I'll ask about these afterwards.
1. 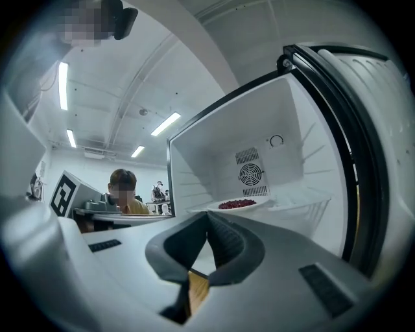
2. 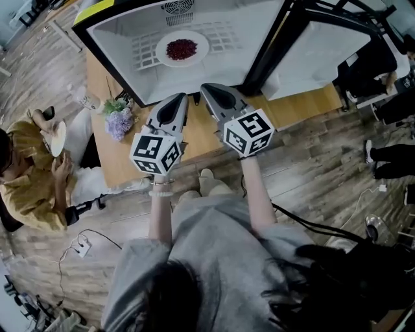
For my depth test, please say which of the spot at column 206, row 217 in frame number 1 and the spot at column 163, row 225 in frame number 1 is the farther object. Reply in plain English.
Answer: It's the spot at column 206, row 217 in frame number 1.
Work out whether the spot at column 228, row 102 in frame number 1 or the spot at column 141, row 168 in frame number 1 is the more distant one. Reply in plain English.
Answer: The spot at column 141, row 168 in frame number 1 is more distant.
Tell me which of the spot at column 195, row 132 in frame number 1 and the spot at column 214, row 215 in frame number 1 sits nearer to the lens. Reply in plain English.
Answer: That's the spot at column 214, row 215 in frame number 1.
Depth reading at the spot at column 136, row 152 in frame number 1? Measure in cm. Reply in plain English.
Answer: I'd say 354.8 cm.
